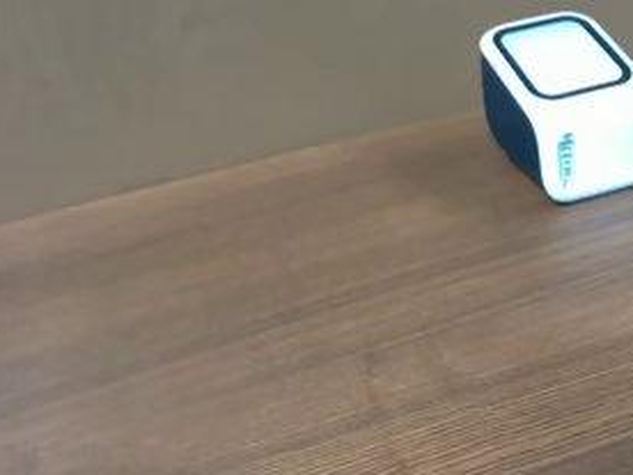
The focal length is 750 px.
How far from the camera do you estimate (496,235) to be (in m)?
0.450

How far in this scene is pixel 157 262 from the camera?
505mm

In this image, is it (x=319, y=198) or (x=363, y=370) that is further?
(x=319, y=198)

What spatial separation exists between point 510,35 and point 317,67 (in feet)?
0.523

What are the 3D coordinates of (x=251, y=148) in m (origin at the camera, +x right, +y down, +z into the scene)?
(-0.051, -0.072, 0.615)

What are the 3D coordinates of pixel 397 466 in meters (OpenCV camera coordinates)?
(0.035, 0.096, 0.307)

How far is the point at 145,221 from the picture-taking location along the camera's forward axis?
0.560 meters

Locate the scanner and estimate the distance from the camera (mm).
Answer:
(574,102), 451 mm

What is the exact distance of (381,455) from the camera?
0.314 m

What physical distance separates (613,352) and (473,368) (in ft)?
0.219

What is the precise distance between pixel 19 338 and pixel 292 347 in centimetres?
17.3

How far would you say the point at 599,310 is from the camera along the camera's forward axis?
368mm

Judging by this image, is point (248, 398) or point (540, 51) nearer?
point (248, 398)

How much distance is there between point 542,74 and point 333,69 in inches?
7.24

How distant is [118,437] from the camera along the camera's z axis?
0.361 m

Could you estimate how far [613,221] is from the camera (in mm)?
437

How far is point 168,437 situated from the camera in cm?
35.4

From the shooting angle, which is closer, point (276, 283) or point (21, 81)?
point (276, 283)
